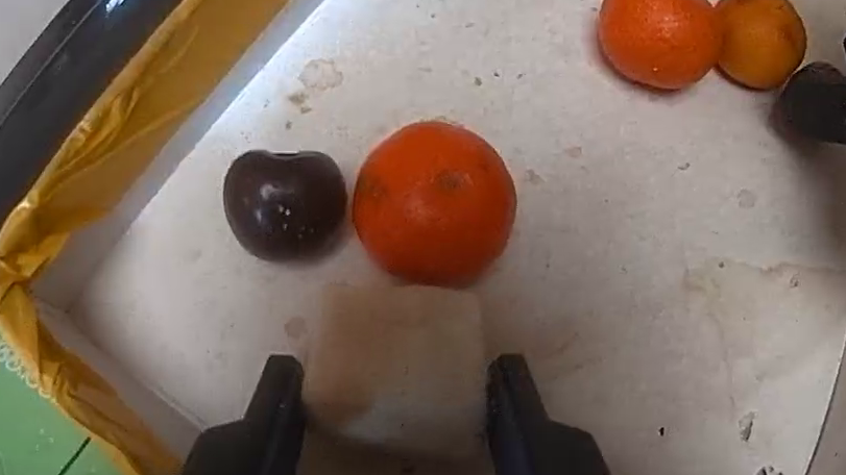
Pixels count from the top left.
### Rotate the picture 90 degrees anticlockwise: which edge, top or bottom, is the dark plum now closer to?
Bottom

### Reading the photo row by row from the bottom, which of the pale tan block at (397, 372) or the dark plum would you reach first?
The pale tan block

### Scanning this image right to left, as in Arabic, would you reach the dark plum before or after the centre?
After

